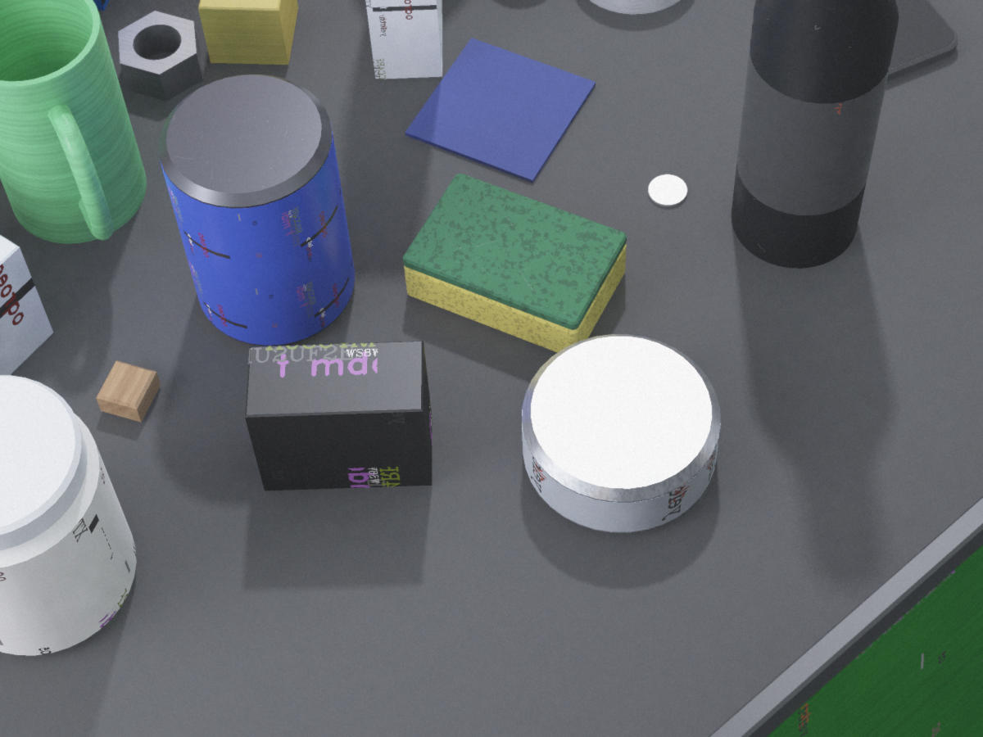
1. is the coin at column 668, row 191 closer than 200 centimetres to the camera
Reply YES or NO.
YES
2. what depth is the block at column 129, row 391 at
85 centimetres
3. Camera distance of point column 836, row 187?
84 centimetres
